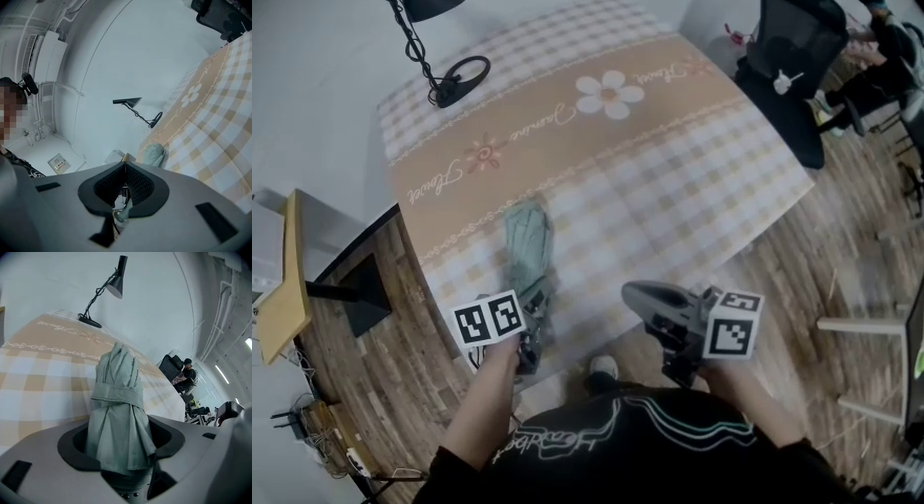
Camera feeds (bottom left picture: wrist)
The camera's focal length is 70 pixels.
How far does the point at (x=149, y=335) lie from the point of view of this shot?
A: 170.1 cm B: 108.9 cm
B
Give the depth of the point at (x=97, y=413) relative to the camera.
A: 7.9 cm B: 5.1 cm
A
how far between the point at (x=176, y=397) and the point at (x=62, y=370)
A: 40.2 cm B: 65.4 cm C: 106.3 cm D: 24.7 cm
B
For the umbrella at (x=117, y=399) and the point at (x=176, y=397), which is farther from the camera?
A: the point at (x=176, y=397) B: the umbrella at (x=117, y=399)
A
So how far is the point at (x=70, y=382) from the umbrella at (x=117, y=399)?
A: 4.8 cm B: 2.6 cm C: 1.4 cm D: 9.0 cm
D
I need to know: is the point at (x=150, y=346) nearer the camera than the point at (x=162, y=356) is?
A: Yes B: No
A
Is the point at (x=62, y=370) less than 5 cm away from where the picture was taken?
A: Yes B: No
B
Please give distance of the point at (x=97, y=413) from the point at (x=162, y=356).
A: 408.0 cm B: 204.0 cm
B
